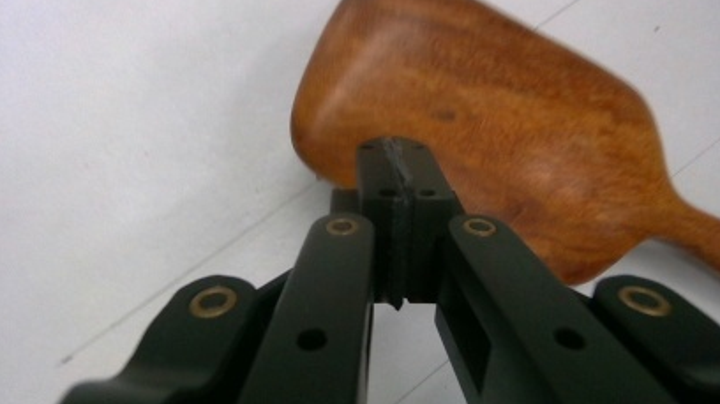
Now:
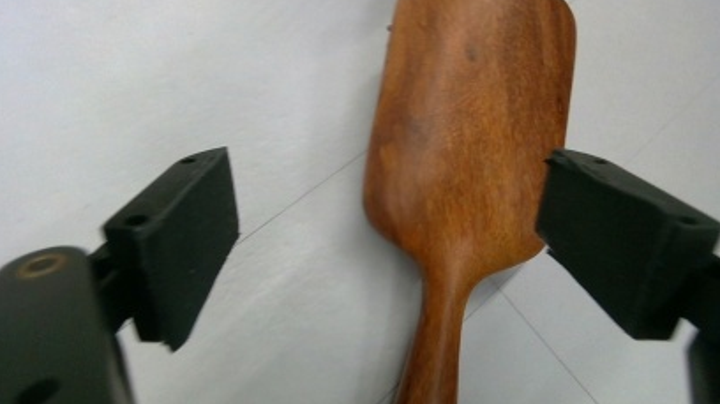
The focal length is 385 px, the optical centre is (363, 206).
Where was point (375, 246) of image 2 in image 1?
hidden
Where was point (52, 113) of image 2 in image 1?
[112, 60]
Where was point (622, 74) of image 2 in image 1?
out of view
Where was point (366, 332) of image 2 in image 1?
hidden
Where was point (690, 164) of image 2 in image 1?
out of view
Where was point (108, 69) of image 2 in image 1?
[165, 14]
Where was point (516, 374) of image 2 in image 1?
hidden
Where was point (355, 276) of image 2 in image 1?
hidden
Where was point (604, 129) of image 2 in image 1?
[717, 81]
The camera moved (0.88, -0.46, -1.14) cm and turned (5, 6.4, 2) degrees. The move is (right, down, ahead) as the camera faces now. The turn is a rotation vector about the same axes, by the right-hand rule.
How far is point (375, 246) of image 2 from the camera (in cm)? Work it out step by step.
In image 1: hidden, so can't triangulate
Depth ≈ 18.2 cm
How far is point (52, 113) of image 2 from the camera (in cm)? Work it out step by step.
In image 1: (112, 60)
Lens distortion: small
With the camera's turn undone = (112, 60) rotated by (-5, -6.4, -2) degrees = (50, 97)
Disparity in y = 97 - 113 = -16 px
Pixels from centre = 97 - 206 = -109 px
Depth = (focal length · move down - pixels from centre · move ahead) / disparity = (385 · (-0.46) - (-109) · (-1.14)) / (-16) = (-177.1 - 124.26) / (-16) = -301.36 / (-16) = 18.8 cm
